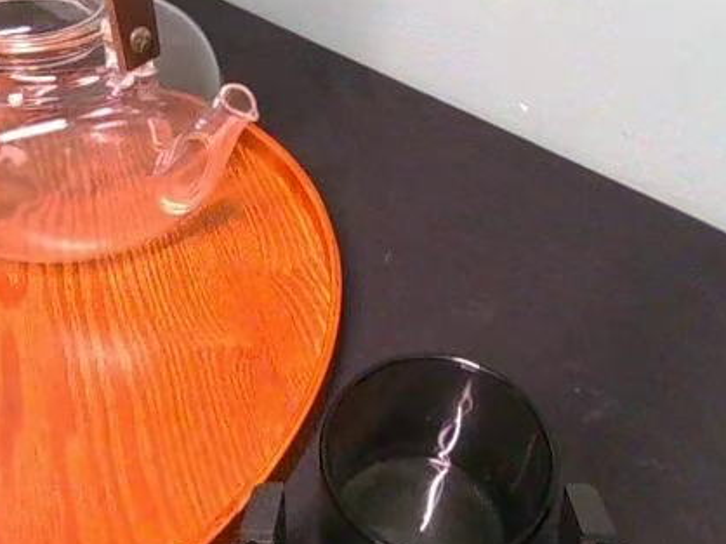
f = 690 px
Prompt: Taking 350 millimetres as the threshold, is the tray at [103, 445] beyond it from the camera?
Response: No.

Prompt: So how far away from us is point [549, 87] in this picture, in millimetres?
Response: Approx. 379 millimetres.

Prompt: Could you work out the distance between point [669, 204] and the tray at [103, 445], in millimetres?
Response: Approx. 303 millimetres.

Prompt: I need to know which is nearer the camera, point [547, 23] or point [554, 404].
Response: Point [554, 404].

